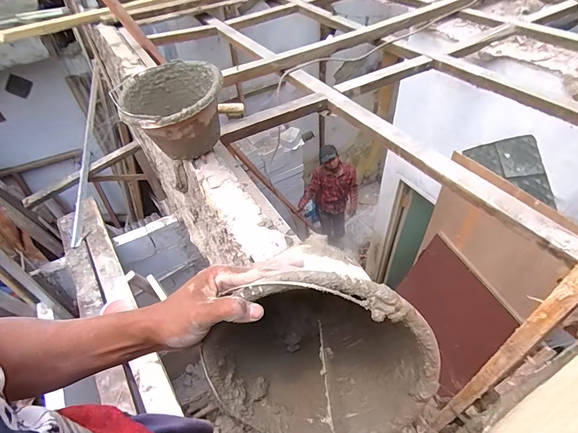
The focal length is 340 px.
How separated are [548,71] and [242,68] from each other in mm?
1176

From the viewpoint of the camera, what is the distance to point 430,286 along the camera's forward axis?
7.126 ft

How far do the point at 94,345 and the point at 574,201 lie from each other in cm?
182.5

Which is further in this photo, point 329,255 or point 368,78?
point 368,78

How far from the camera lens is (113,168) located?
6.535 feet

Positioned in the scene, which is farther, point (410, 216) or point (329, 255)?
point (410, 216)

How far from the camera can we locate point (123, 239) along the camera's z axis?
209.7 centimetres

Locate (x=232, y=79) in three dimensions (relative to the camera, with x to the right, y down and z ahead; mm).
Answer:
(-221, -530, 1338)

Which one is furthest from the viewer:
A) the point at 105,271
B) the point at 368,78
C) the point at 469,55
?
the point at 105,271

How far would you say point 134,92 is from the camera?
86.6 centimetres

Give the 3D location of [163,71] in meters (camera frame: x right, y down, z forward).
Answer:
(-0.330, -0.380, 0.898)

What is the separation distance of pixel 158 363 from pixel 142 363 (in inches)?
2.63

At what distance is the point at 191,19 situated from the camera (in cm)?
185.2

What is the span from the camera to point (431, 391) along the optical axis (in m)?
0.37

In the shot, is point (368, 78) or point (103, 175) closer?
point (368, 78)

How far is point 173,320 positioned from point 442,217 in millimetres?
2174

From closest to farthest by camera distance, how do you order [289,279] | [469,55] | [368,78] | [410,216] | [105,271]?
[289,279] < [368,78] < [469,55] < [105,271] < [410,216]

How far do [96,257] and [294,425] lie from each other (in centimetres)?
182.7

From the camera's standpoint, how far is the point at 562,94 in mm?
1321

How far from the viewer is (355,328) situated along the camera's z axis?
0.52 metres

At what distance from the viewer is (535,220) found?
795mm

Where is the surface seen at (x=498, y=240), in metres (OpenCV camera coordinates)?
(1.137, 0.131, 1.906)

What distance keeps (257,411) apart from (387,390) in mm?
164
